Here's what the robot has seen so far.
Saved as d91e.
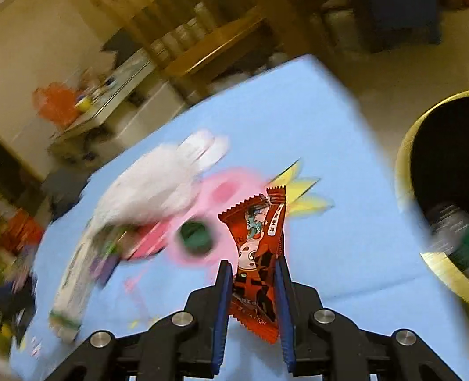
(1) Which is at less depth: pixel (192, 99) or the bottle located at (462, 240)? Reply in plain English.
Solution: Of pixel (192, 99) and the bottle located at (462, 240), nearest the camera position is the bottle located at (462, 240).
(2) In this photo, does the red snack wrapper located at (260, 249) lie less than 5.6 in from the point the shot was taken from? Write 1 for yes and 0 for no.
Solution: 1
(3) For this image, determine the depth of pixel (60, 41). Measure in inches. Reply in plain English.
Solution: As far as I can tell, pixel (60, 41) is 105.4 in from the camera.
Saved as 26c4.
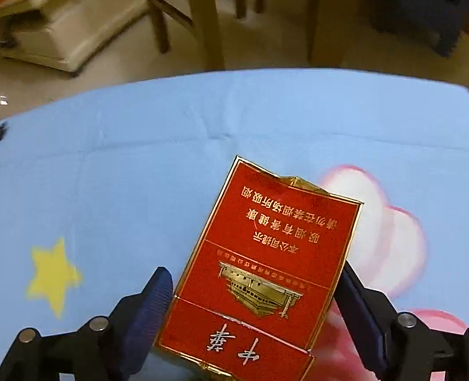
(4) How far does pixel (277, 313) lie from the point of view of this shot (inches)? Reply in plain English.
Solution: From the lens, pixel (277, 313) is about 3.8 in away.
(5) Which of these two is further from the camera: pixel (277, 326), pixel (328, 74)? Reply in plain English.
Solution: Comparing how far pixel (277, 326) and pixel (328, 74) are from the camera, the farther is pixel (328, 74).
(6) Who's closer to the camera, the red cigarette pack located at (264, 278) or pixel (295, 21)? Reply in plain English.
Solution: Of the red cigarette pack located at (264, 278) and pixel (295, 21), the one in front from the camera's view is the red cigarette pack located at (264, 278).
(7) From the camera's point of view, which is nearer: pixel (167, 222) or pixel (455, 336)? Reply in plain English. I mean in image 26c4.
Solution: Of pixel (167, 222) and pixel (455, 336), the shallower in depth is pixel (455, 336).
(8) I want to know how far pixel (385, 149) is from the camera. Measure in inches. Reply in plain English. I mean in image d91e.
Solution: As far as I can tell, pixel (385, 149) is 29.5 in from the camera.
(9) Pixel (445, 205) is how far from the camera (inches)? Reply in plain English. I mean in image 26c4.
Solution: Relative to the camera, pixel (445, 205) sits at a depth of 5.2 in.
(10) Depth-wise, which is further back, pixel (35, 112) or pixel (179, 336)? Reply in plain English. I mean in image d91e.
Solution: Of pixel (35, 112) and pixel (179, 336), the one farther from the camera is pixel (35, 112).
